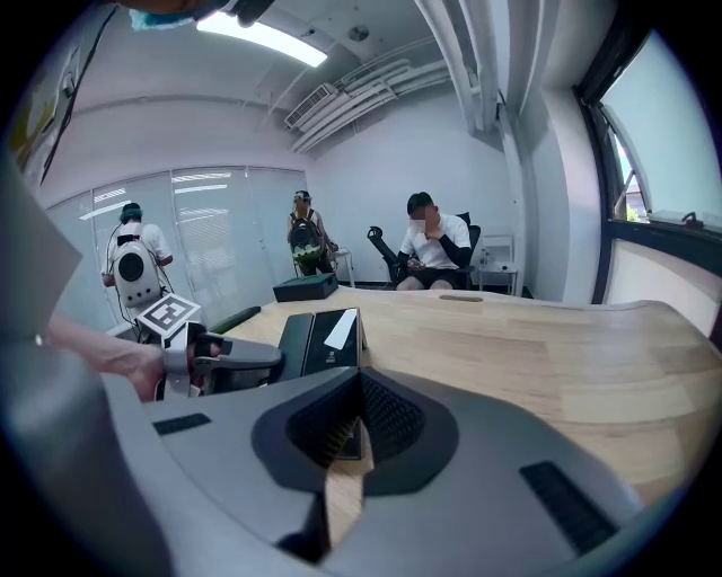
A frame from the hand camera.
Compute the depth of the person @ (436, 250) in camera coordinates. Report lengths in cm. Answer in JSON.
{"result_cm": 119}
Looking at this photo, what's the depth of point (246, 254) (cm)? Answer in JSON.
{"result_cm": 230}
What's the as-the-crow-flies distance from point (378, 325) to the person @ (436, 250) (cm)? Answer in JSON.
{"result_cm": 103}
What's the depth to point (396, 174) (cm)? Answer in JSON.
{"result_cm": 211}
Need depth of point (378, 325) from the camera. Report lengths in cm. Answer in JSON.
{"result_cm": 38}
